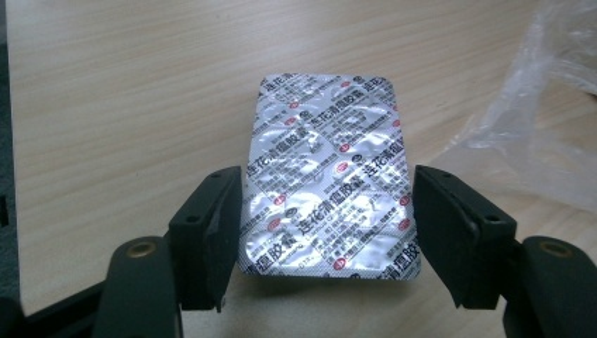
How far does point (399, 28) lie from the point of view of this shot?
Approx. 191 mm.
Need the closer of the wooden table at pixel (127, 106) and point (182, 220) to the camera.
Point (182, 220).
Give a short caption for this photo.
Gripper around a silver blister pack
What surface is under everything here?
It is a light tabletop with a wood-grain look.
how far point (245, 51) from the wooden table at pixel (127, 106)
Approx. 70 mm.
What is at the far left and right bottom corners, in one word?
Gripper
